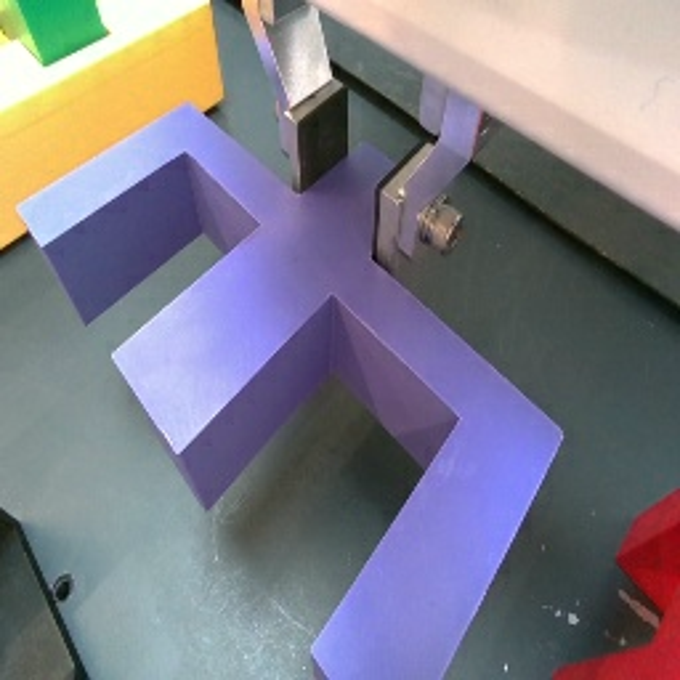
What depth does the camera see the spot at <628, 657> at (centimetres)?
10.7 cm
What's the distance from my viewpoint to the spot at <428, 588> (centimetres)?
8.3 cm
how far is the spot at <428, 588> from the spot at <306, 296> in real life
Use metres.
0.064 m
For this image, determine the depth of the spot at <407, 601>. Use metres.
0.082 m
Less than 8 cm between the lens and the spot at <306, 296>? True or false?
false
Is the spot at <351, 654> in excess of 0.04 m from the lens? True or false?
true
